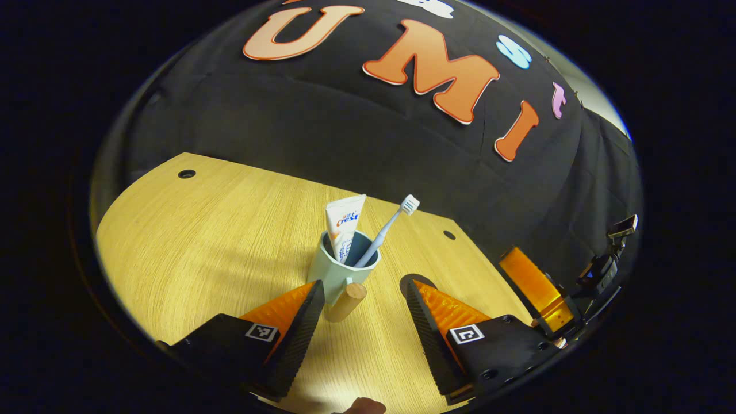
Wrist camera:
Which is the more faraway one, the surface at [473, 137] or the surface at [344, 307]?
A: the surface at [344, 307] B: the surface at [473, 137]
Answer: B: the surface at [473, 137]
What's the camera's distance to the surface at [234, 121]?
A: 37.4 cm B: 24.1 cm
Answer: A: 37.4 cm
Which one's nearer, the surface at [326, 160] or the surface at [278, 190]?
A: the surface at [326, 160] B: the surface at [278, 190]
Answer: B: the surface at [278, 190]
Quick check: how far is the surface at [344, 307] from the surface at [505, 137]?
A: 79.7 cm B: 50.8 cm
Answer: A: 79.7 cm
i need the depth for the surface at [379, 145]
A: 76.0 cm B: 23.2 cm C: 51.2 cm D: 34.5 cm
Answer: C: 51.2 cm
